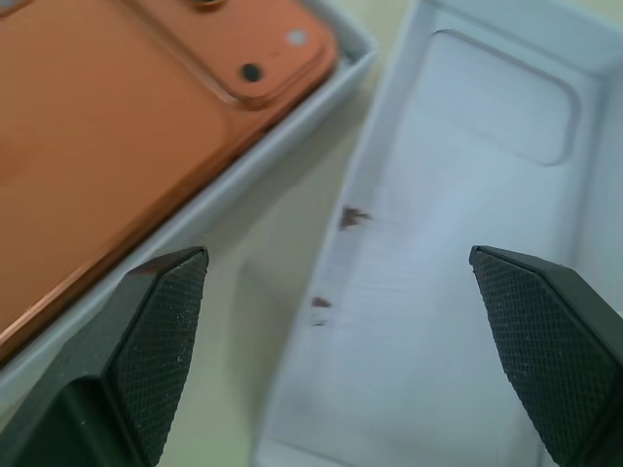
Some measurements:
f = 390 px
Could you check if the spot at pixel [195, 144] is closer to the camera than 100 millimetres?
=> no
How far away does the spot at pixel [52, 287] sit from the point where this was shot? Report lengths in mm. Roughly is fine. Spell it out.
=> one hundred two millimetres
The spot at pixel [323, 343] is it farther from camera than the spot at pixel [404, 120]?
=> no
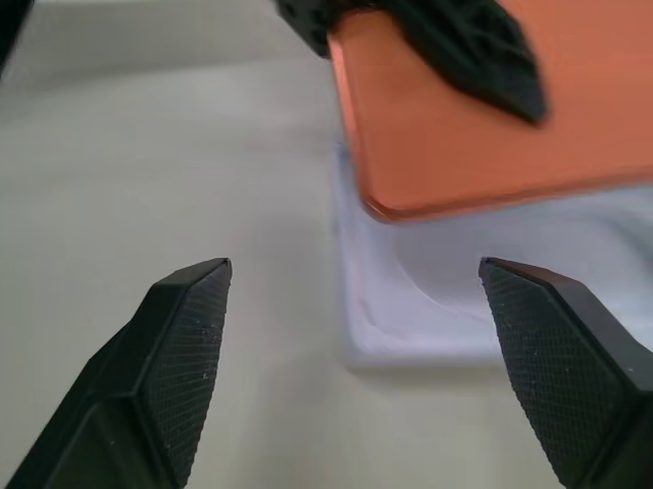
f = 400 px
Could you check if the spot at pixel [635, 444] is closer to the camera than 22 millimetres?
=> no
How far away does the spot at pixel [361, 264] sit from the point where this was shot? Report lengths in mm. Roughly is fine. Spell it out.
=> one hundred fifty-nine millimetres
